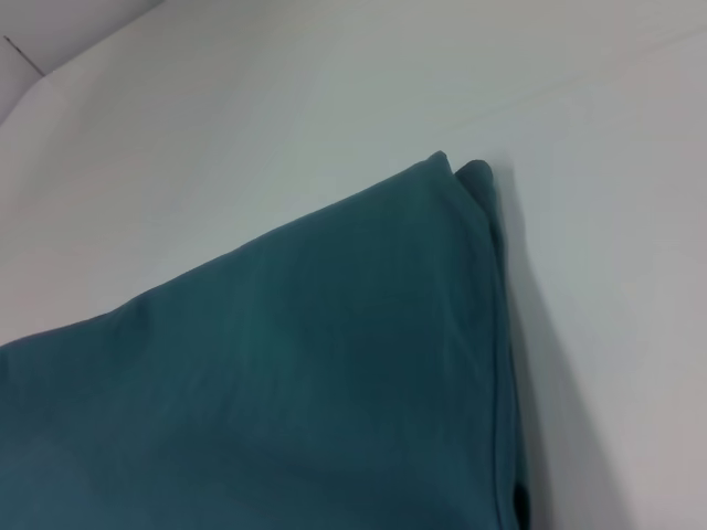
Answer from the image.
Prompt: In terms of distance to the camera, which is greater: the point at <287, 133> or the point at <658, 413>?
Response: the point at <287, 133>

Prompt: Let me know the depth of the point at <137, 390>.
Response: approximately 38.8 cm

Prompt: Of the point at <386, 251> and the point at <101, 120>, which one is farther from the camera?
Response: the point at <101, 120>

